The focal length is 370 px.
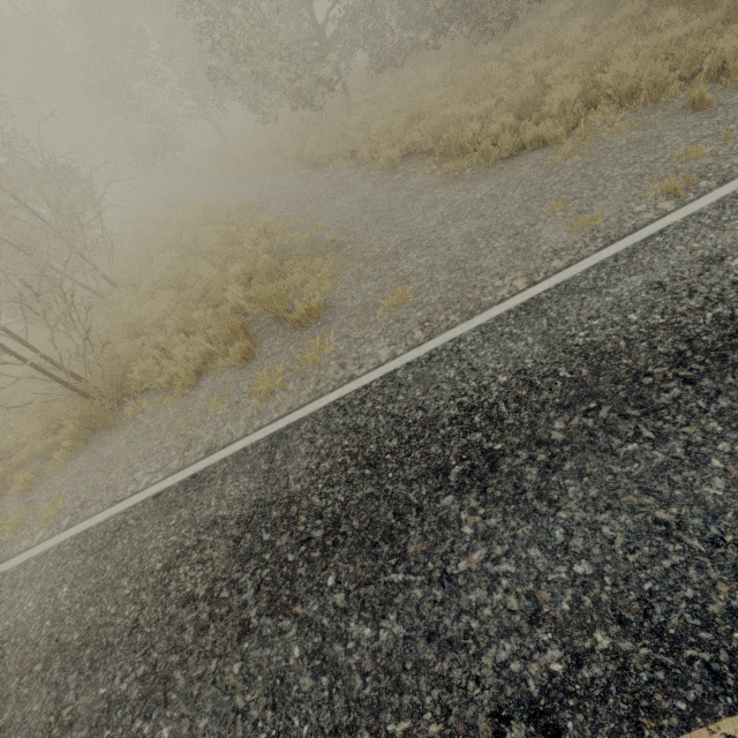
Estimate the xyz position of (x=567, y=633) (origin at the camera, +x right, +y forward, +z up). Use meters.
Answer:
(1.22, 2.26, -1.62)

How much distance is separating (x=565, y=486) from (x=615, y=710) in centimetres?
127

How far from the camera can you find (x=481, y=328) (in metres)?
4.38

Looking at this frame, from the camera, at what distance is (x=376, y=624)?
2734 millimetres

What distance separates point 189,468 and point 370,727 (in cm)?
368

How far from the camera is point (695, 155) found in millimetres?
4961

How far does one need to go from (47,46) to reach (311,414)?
1122 inches

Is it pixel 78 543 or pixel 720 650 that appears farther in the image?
pixel 78 543

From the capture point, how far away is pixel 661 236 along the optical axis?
4125 millimetres

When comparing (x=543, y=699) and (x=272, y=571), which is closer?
(x=543, y=699)

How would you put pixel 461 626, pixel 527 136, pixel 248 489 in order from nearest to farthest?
1. pixel 461 626
2. pixel 248 489
3. pixel 527 136

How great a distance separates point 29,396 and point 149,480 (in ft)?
22.0

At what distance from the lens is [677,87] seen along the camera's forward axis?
611cm

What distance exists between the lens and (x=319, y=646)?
2.80 meters

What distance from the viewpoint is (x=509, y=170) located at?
7.08 metres

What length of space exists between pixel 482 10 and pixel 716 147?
1089 cm

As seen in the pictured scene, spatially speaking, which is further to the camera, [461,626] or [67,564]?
[67,564]

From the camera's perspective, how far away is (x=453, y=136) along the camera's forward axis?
8.65 meters

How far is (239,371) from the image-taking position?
6.32m

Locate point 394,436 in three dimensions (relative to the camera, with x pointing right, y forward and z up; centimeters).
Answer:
(27, 382, -70)

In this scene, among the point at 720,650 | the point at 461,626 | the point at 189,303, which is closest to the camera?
the point at 720,650

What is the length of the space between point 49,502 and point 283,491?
5028 mm

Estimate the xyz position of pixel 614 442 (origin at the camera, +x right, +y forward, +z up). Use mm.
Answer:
(1907, 2871, -570)
